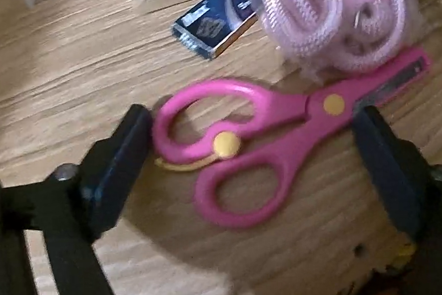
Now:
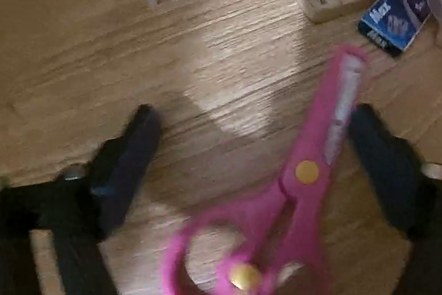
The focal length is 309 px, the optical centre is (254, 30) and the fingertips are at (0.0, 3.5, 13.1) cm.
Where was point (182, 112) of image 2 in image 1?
[23, 86]
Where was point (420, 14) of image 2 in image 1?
[242, 12]
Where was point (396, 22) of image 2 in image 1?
[211, 23]
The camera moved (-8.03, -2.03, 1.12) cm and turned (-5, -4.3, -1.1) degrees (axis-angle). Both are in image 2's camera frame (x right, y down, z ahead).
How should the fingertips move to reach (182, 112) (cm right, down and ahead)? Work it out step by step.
In image 1: (23, 86)
Lens distortion: too large to triangulate
Depth ≈ 12.8 cm
Right of the camera ≈ -3.1 cm
Down from the camera ≈ 3.5 cm
Offset = (right, down, depth) - fingertips = (-3.1, 3.5, 12.8) - (0.0, 3.5, 13.1) = (-3.1, 0.0, -0.3) cm
If I closed now, would that point be between the fingertips? maybe
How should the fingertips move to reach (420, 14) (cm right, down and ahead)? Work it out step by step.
In image 1: (242, 12)
Lens distortion: too large to triangulate
Depth ≈ 14.7 cm
Right of the camera ≈ 8.8 cm
Down from the camera ≈ -0.9 cm
Offset = (right, down, depth) - fingertips = (8.8, -0.9, 14.7) - (0.0, 3.5, 13.1) = (8.8, -4.4, 1.6) cm
If I closed now, would that point be between the fingertips? no
